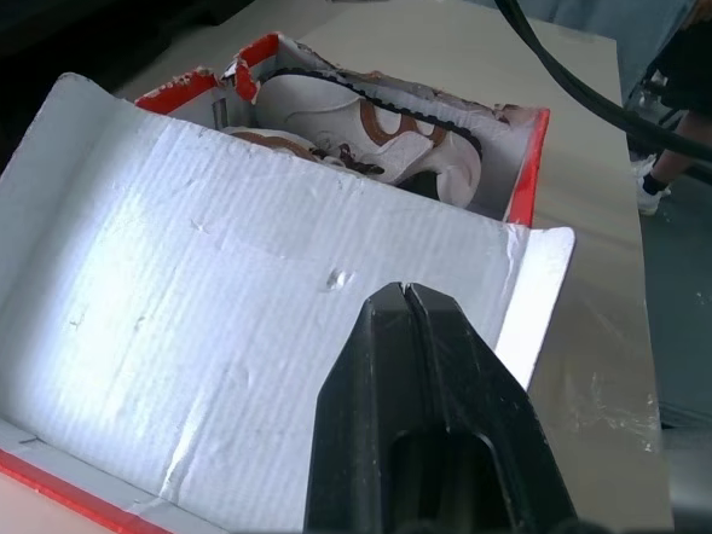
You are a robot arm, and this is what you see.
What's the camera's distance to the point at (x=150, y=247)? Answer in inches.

I'd say 6.6 inches.

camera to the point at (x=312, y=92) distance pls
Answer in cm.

About 24.4 centimetres from the camera.

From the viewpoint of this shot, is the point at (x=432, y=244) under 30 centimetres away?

Yes.

